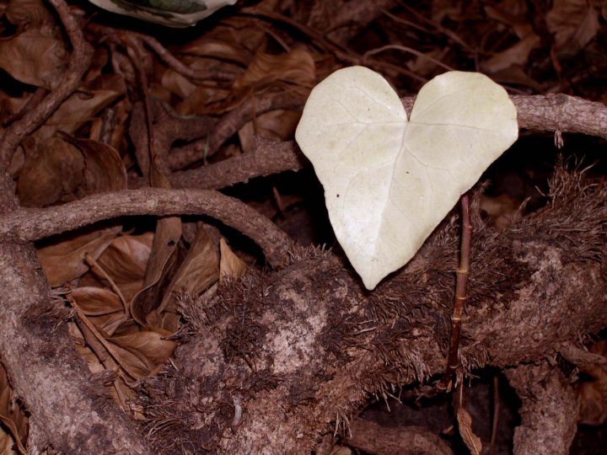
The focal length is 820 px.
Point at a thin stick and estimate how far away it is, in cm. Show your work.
Pixel: (459, 296)
Opposite edges: (448, 388), (467, 195)
Size in the image = √((467 − 448)² + (388 − 195)²) = 194 px
Physical size ≈ 5.6 cm
Depth = focal length × physical size / size in the image = 820 × 5.6 / 194 = 23.7 cm
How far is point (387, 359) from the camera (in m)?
0.245
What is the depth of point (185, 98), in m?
0.334
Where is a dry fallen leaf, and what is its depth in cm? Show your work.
Pixel: (188, 279)
Opposite edges: (159, 326), (212, 241)
Size in the image = √((212 − 159)² + (326 − 241)²) = 100 px
Physical size ≈ 3.3 cm
Depth = focal length × physical size / size in the image = 820 × 3.3 / 100 = 27.1 cm
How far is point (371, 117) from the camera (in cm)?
22.0
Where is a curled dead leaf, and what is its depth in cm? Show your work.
Pixel: (230, 263)
Opposite edges: (221, 238), (236, 277)
Size in the image = √((236 − 221)² + (277 − 238)²) = 42 px
Physical size ≈ 1.3 cm
Depth = focal length × physical size / size in the image = 820 × 1.3 / 42 = 25.4 cm
